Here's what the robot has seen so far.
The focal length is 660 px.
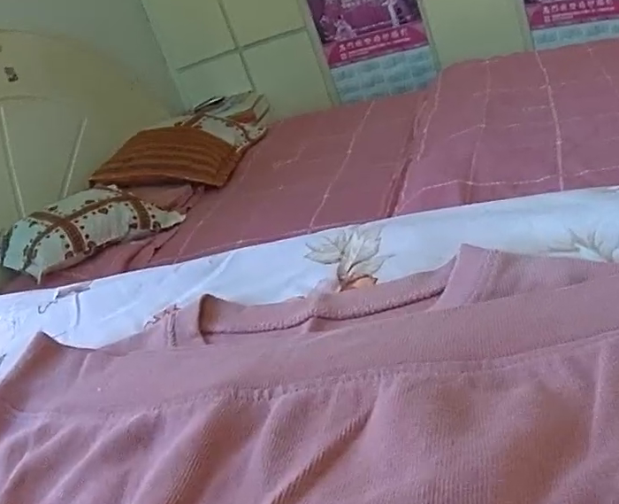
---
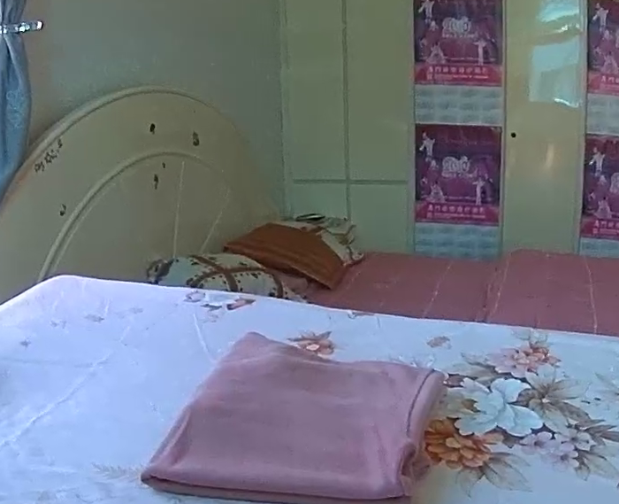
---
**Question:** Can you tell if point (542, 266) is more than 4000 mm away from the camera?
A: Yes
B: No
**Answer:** B

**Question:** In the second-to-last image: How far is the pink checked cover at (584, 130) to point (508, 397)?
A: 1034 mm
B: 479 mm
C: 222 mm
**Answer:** A

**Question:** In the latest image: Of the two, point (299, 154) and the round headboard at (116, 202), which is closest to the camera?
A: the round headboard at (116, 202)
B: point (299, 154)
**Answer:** A

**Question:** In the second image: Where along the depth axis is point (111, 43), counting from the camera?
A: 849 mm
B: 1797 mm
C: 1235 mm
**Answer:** B

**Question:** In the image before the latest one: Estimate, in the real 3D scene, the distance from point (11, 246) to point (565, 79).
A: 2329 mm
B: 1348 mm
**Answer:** B

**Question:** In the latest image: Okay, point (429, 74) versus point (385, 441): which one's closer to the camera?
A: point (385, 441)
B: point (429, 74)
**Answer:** A

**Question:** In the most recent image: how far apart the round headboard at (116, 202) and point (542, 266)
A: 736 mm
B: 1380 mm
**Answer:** B

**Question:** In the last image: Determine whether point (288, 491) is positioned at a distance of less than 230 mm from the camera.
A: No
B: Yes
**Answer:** A

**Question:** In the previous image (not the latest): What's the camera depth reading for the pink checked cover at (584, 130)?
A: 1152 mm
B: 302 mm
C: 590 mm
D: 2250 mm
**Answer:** A

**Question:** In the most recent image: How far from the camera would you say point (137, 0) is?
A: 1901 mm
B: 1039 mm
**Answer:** A

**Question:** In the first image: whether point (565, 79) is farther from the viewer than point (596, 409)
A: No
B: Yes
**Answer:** B

